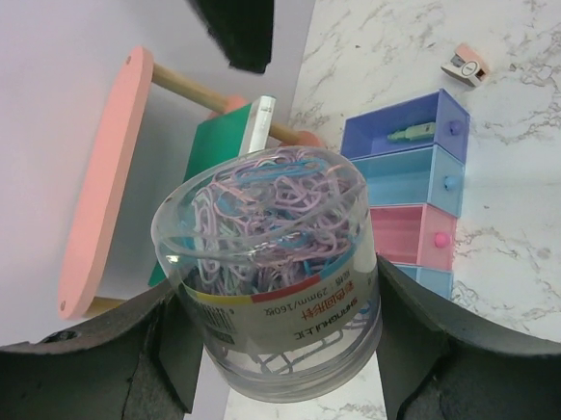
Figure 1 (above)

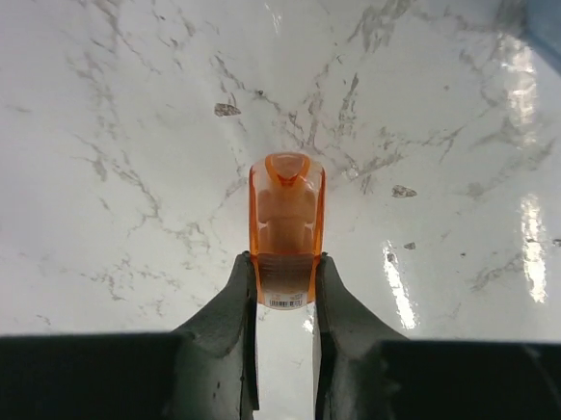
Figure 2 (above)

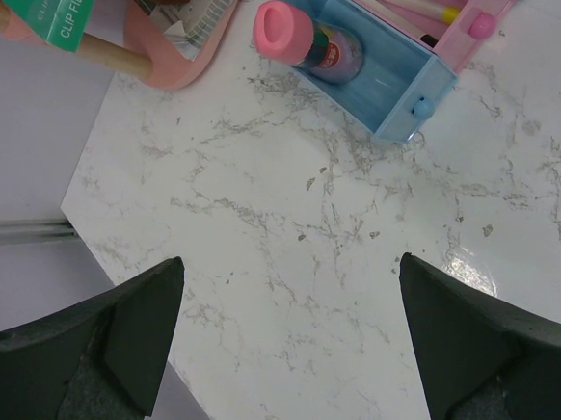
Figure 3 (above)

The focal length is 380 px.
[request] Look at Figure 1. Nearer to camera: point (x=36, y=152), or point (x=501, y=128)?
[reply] point (x=501, y=128)
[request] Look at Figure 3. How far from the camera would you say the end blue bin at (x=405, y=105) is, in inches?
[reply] I'd say 11.7 inches.
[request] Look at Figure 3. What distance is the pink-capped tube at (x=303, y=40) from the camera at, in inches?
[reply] I'd say 11.7 inches.
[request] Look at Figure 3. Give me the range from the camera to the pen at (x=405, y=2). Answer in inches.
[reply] Depth: 14.1 inches.
